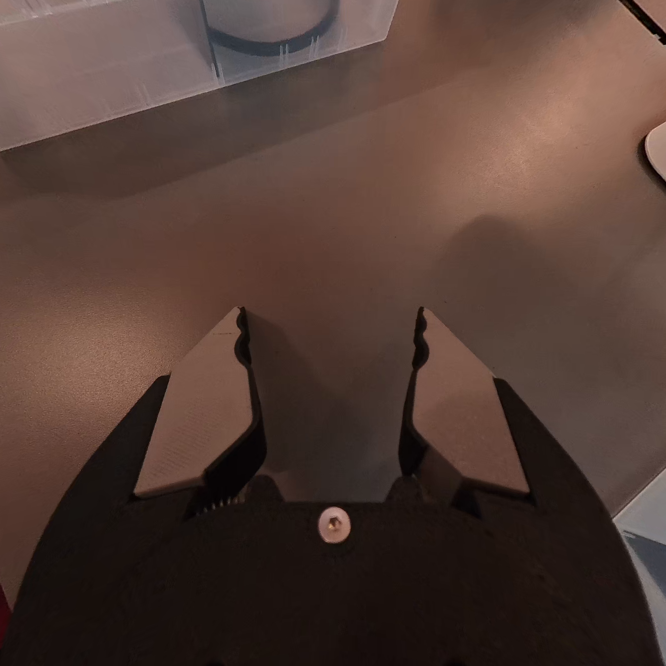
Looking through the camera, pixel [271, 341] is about 15.0 centimeters away.
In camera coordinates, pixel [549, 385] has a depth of 16.3 centimeters.
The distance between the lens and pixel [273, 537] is 4.8 centimeters.
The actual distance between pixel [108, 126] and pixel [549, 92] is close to 32.0 centimeters.
